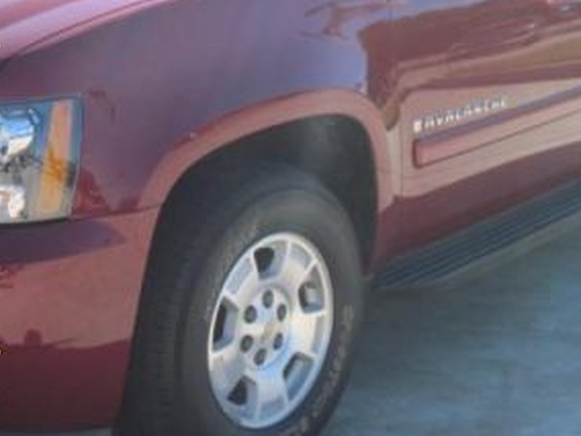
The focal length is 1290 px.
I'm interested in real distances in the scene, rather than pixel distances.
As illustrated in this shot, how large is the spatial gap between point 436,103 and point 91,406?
1494 mm

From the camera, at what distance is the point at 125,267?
2953 millimetres

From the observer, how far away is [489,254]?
4195mm

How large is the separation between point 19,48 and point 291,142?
3.10ft

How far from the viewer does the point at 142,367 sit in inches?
122

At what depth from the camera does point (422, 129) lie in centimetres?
386

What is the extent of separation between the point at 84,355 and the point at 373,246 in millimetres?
1176

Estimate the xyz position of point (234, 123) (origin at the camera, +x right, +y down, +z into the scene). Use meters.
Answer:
(-0.14, -0.23, 3.17)

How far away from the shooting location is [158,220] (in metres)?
3.09

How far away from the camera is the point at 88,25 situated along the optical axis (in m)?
2.94

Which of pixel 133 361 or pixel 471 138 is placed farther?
pixel 471 138

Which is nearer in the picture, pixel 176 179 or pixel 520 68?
pixel 176 179

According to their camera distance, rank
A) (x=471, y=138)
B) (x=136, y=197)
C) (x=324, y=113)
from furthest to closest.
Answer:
1. (x=471, y=138)
2. (x=324, y=113)
3. (x=136, y=197)

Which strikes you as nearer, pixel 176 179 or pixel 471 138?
pixel 176 179

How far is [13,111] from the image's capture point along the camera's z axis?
281 centimetres

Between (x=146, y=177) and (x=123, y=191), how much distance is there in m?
0.07

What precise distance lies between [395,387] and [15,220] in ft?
5.73

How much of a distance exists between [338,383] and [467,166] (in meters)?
0.89

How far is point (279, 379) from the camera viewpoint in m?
3.53

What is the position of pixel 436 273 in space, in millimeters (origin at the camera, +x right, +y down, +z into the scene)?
(449, 168, 4026)

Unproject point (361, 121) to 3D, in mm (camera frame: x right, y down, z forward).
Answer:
(197, -270, 3619)

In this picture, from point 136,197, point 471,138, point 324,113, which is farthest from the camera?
point 471,138

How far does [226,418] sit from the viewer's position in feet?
10.9
